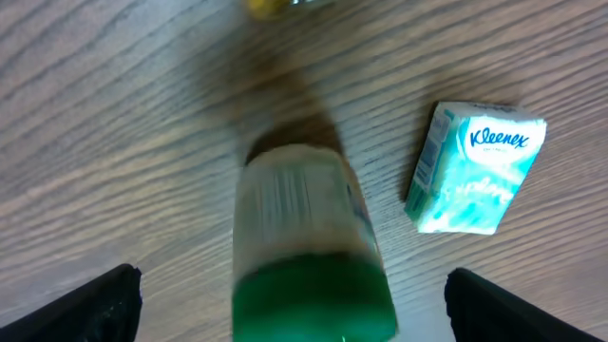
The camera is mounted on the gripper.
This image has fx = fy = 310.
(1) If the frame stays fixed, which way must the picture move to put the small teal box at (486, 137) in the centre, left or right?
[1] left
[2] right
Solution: 1
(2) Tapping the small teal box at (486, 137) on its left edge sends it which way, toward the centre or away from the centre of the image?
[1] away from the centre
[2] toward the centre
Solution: 1
